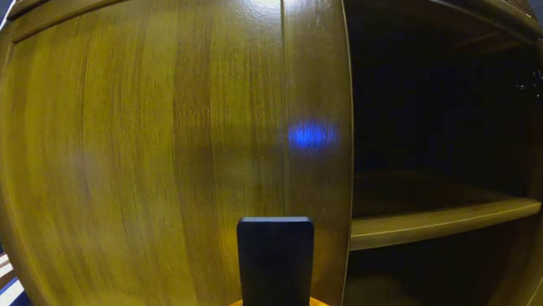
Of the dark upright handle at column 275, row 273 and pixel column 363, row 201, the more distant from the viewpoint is pixel column 363, row 201.
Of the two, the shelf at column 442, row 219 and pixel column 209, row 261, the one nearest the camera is pixel column 209, row 261.
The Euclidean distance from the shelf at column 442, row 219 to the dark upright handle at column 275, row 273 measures 14.8 centimetres.
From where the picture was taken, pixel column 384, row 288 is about 44.6 centimetres away.
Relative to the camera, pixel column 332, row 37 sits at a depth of 13.5 centimetres.
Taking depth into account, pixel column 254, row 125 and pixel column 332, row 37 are 7.2 centimetres apart.
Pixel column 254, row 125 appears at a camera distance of 14.3 centimetres.
